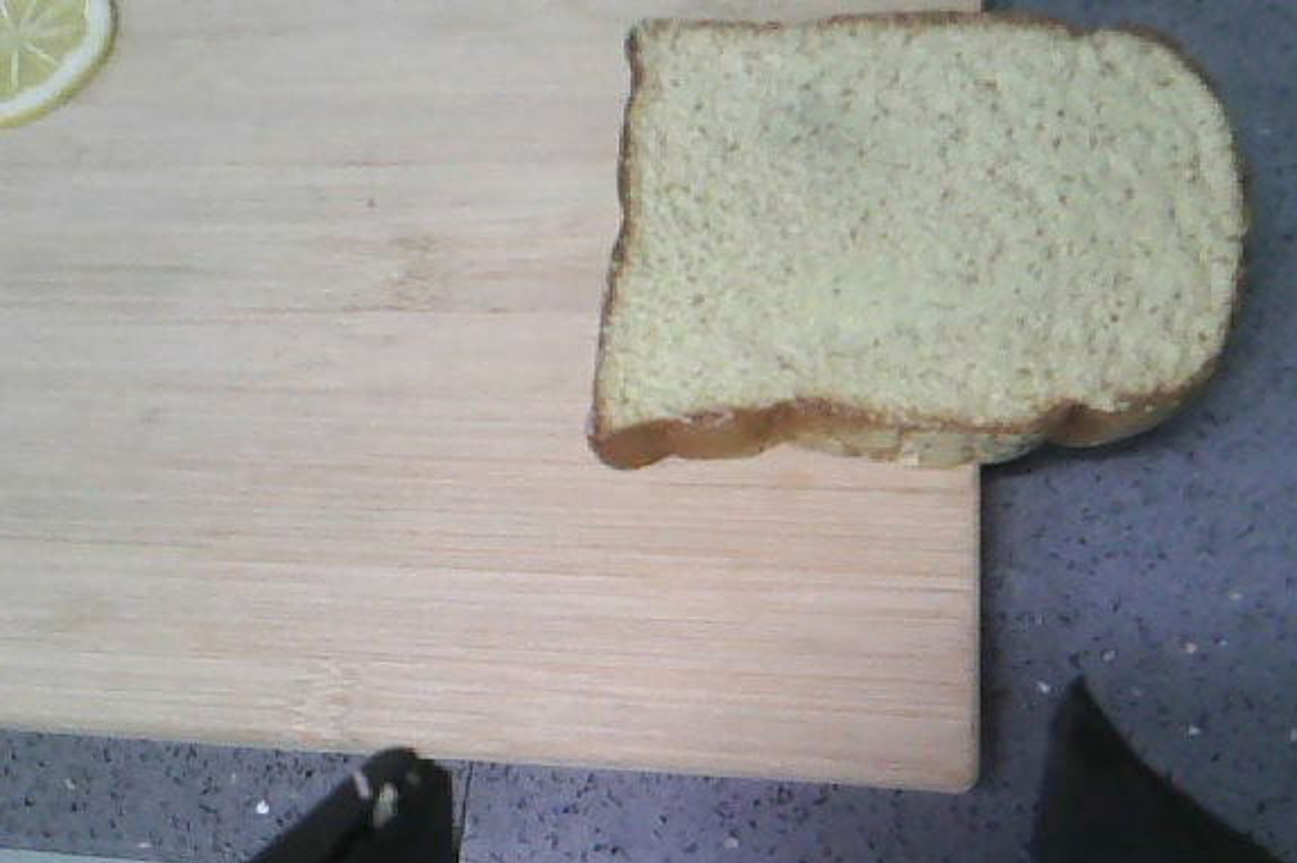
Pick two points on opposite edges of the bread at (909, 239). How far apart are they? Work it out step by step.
Actual span ≈ 13.8 cm
Opposite edges: (618, 241), (1242, 237)
Span in pixels = √((1242 - 618)² + (241 - 237)²) = 624 px
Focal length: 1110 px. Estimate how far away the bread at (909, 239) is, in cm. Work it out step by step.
Distance = focal length × actual span / span in pixels = 1110 × 13.8 / 624 = 24.5 cm
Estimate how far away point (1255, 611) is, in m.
0.24
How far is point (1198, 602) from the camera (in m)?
0.25
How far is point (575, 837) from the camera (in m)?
0.25
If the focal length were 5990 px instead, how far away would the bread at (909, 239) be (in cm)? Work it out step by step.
Distance = focal length × actual span / span in pixels = 5990 × 13.8 / 624 = 132.5 cm
